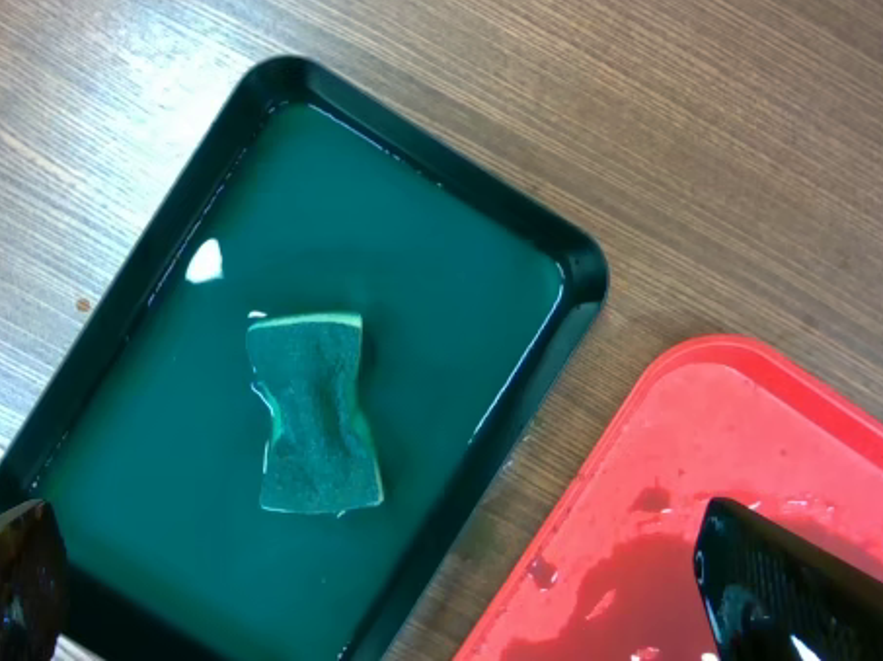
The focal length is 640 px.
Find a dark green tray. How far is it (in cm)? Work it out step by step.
Position in the image: (328, 213)
Edge pixels: (106, 295), (462, 520)
Size in pixels = √((462 − 106)² + (520 − 295)²) = 421 px
Real size ≈ 20.0 cm
Distance from the camera = focal length × real size ÷ size in pixels = 640 × 20.0 ÷ 421 = 30.4 cm
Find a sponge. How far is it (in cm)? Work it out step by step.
Position in the image: (318, 466)
Edge pixels: (305, 314), (322, 511)
Size in pixels = √((322 − 305)² + (511 − 314)²) = 198 px
Real size ≈ 9.2 cm
Distance from the camera = focal length × real size ÷ size in pixels = 640 × 9.2 ÷ 198 = 29.7 cm
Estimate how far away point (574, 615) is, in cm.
31.5
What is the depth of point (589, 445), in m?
0.320
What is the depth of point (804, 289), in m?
0.325
